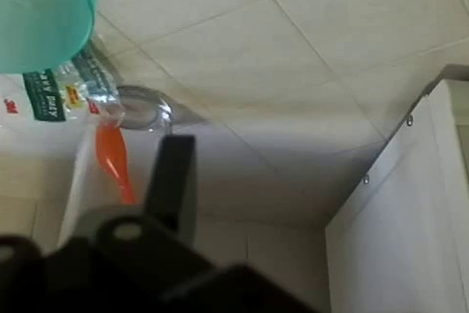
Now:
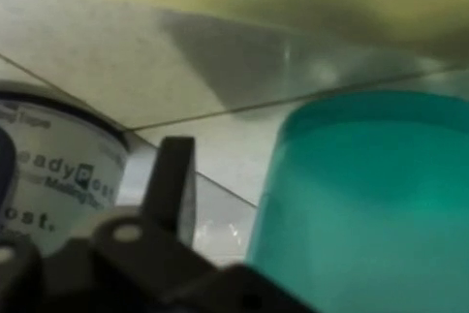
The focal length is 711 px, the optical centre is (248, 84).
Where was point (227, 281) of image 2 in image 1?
on the gripper
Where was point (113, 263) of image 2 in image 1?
on the gripper
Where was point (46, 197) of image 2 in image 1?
out of view
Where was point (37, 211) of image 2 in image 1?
out of view
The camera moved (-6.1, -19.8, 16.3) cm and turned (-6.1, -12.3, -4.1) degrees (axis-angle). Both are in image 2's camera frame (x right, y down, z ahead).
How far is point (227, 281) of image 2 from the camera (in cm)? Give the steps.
Match in image 1: it moves with the camera, so can't triangulate
Depth: about 9.5 cm
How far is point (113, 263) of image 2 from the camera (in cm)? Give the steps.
Match in image 1: it moves with the camera, so can't triangulate
Depth: about 10.7 cm
